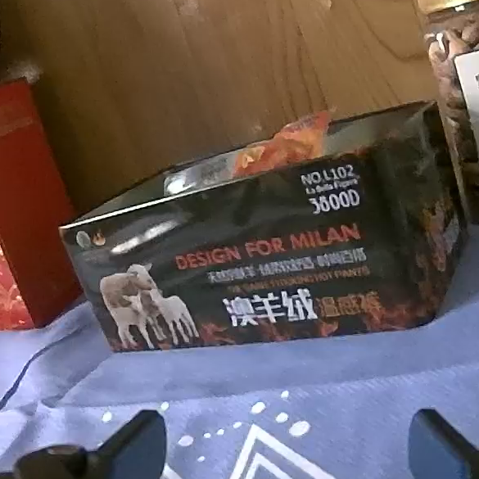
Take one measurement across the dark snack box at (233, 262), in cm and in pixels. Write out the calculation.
Real span ~ 21.8 cm
Edges: (92, 301), (459, 201)
Span in the image = sqrt((459 - 92)**2 + (301 - 201)**2) = 380 px
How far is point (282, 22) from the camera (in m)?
0.440
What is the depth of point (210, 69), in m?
0.472
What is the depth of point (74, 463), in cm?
8.8
